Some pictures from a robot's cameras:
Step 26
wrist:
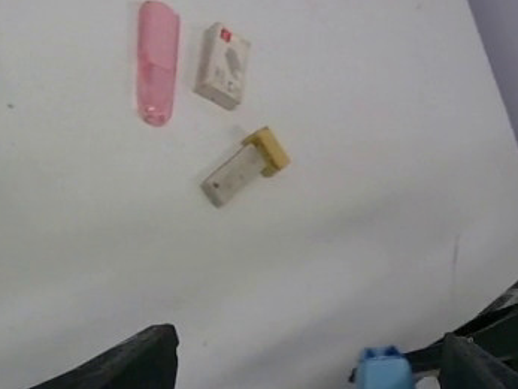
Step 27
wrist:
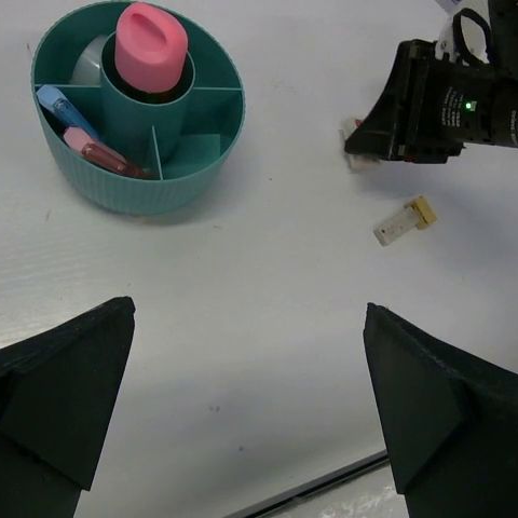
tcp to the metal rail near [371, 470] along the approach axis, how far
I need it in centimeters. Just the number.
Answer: 1.7
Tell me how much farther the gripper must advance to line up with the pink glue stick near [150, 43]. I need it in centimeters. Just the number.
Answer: 17.5
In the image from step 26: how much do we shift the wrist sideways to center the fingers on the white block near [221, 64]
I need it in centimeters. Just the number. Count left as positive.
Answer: 7.2
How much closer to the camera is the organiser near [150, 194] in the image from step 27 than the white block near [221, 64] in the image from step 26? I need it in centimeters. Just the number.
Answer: 10.9
